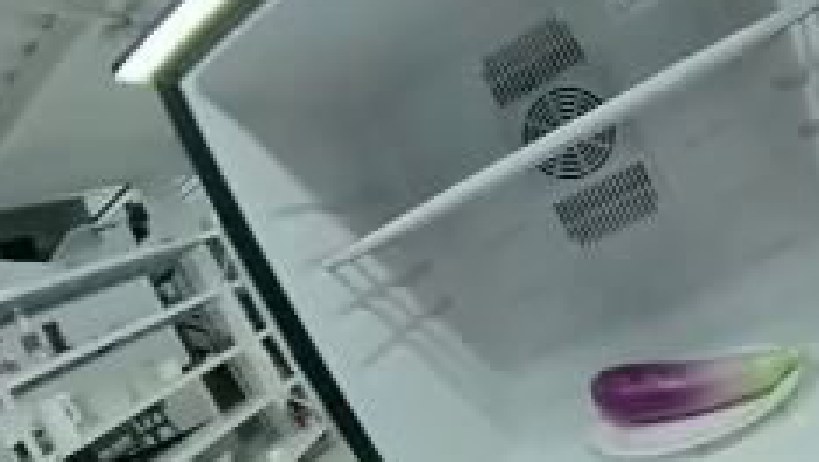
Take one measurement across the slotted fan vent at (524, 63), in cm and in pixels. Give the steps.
Physical size ≈ 8.8 cm
Edge pixels: (487, 86), (571, 36)
Apparent size = √((571 − 487)² + (86 − 36)²) = 98 px
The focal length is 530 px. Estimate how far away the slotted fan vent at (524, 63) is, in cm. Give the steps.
Distance from the camera = focal length × physical size / apparent size = 530 × 8.8 / 98 = 47.6 cm
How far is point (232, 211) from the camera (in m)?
0.334
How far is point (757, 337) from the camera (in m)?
0.443
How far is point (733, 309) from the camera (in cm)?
46.1
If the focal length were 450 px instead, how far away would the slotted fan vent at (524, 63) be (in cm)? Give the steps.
Distance from the camera = focal length × physical size / apparent size = 450 × 8.8 / 98 = 40.4 cm
